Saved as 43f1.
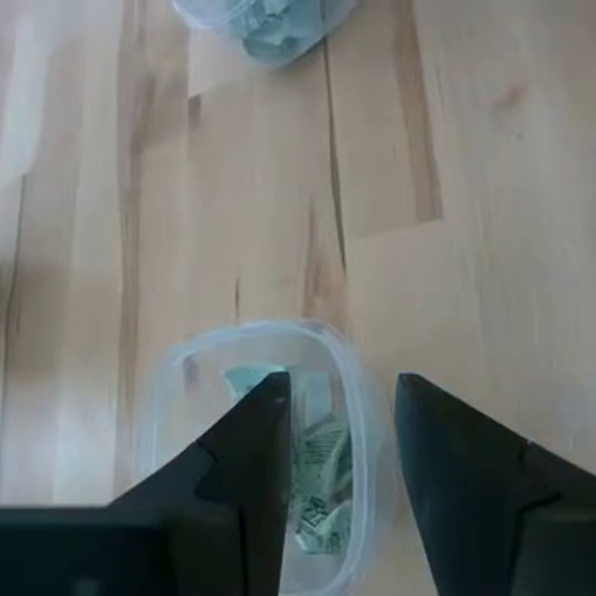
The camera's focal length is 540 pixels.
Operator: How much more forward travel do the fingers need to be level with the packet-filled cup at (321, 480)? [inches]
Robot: 2.4 inches
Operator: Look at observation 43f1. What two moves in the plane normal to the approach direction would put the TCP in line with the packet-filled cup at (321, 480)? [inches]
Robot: 0.1 inches left, 2.7 inches down
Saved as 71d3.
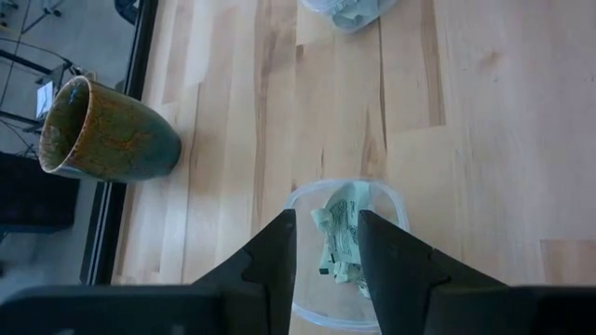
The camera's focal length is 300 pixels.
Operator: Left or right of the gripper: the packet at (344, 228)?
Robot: right
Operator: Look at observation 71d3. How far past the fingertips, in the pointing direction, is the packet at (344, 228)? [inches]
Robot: 3.3 inches
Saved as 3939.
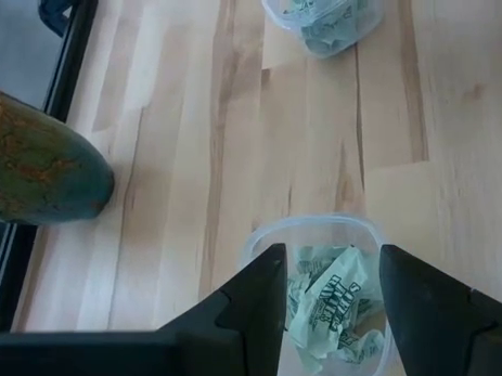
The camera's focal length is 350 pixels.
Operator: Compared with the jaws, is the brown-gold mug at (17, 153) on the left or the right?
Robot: left
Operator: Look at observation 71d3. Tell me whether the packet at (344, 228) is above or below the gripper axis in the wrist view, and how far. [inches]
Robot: 2.1 inches down
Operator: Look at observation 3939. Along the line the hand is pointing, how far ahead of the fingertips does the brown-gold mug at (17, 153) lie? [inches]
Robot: 5.9 inches
